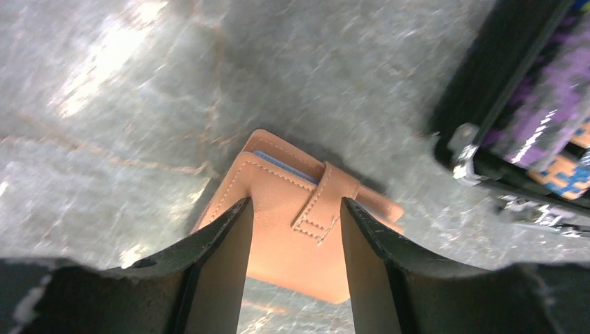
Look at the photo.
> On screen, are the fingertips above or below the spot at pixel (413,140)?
In the picture, the fingertips are below the spot at pixel (413,140).
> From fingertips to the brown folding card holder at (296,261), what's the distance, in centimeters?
3.9 cm, roughly.
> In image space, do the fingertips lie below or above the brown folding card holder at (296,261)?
The fingertips appear above the brown folding card holder at (296,261) in the picture.
